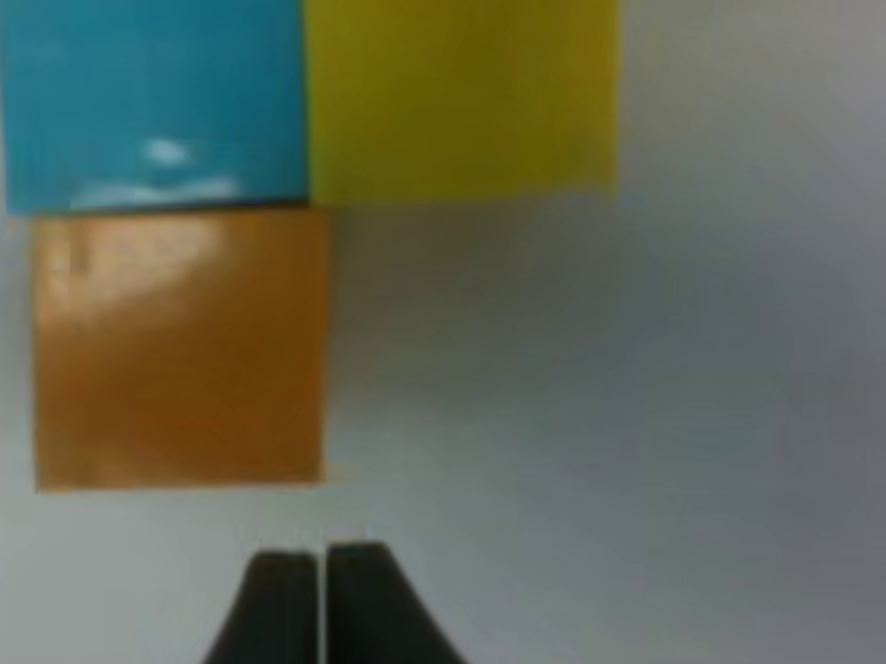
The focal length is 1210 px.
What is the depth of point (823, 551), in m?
0.21
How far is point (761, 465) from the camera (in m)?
0.20
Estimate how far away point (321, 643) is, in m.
0.10
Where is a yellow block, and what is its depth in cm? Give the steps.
Location: (465, 11)
Endpoints: (308, 53), (616, 39)
Span in the image = √((616 − 308)² + (53 − 39)²) = 308 px
True span ≈ 3.9 cm
Depth = focal length × true span / span in the image = 1210 × 3.9 / 308 = 15.3 cm
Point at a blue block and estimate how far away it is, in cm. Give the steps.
Location: (153, 71)
Endpoints: (0, 67), (302, 51)
Span in the image = √((302 − 0)² + (67 − 51)²) = 302 px
True span ≈ 3.9 cm
Depth = focal length × true span / span in the image = 1210 × 3.9 / 302 = 15.6 cm
